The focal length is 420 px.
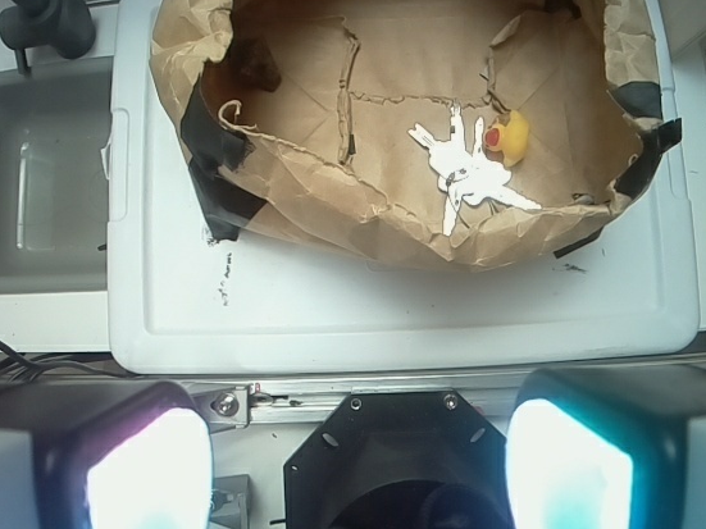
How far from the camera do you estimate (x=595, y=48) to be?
27.7 cm

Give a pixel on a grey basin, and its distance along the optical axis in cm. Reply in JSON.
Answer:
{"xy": [31, 187], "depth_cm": 34.2}

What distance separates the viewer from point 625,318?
29.0 centimetres

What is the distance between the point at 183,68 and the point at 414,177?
16.9cm

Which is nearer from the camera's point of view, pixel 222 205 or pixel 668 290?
pixel 222 205

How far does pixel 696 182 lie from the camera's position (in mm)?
295

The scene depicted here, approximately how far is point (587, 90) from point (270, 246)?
0.247 metres

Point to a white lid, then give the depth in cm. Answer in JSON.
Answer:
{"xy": [401, 311], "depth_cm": 29.1}

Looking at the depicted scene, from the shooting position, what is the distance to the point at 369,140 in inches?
11.66

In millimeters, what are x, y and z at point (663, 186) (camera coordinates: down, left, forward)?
(-56, -225, 295)

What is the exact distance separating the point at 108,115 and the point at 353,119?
203 mm

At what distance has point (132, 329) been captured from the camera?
11.71 inches

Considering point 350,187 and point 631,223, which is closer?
point 350,187

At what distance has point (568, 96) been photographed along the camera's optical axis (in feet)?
0.959

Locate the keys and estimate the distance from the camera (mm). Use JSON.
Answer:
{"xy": [468, 169], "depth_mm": 292}

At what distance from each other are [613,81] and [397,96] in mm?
144

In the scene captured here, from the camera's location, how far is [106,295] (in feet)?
1.043

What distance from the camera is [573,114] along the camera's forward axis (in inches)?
11.49

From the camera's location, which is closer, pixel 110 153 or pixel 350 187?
pixel 350 187

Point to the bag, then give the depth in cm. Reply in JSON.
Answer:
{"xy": [326, 200], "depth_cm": 17.1}

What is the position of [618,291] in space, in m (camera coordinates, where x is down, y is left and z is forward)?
(0.019, -0.186, 0.291)
